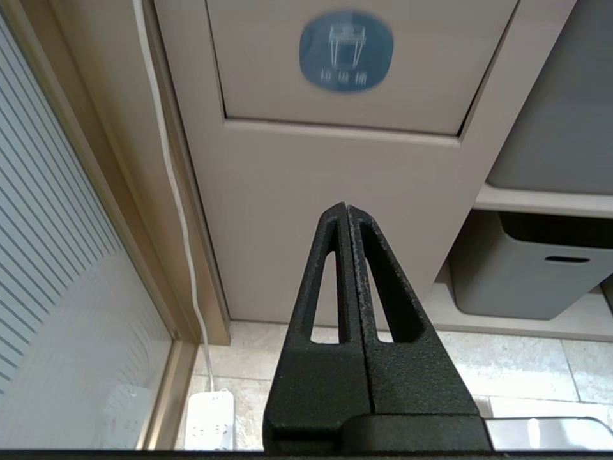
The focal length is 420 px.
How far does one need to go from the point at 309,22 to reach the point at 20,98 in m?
0.281

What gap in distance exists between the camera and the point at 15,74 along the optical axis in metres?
0.358

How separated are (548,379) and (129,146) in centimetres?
96.5

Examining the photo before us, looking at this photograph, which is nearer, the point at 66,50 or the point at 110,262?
the point at 66,50

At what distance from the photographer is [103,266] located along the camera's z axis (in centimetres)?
54.8

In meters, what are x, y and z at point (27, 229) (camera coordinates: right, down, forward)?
(-0.267, 0.000, 0.396)

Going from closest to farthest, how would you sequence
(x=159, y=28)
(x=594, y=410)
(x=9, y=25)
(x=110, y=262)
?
(x=9, y=25), (x=159, y=28), (x=110, y=262), (x=594, y=410)

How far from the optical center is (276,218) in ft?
2.272

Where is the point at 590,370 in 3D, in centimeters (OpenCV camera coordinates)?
(64.7, 32.0, 92.8)

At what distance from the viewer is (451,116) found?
516mm

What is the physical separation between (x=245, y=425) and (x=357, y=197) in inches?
21.42

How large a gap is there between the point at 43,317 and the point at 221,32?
354mm

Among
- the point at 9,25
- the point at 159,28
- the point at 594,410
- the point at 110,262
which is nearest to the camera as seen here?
the point at 9,25

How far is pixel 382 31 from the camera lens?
43.4cm

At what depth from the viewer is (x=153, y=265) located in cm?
68.4

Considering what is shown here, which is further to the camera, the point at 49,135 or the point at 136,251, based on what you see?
the point at 136,251

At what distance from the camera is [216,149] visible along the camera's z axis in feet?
1.890

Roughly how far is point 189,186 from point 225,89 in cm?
16.5

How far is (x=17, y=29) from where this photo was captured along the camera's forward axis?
13.74 inches

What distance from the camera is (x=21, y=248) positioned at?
390 mm

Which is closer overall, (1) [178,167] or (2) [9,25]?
(2) [9,25]

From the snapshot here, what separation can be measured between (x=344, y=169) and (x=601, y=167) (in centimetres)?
37.3

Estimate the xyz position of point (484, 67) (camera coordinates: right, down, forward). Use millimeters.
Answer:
(196, -179, 455)
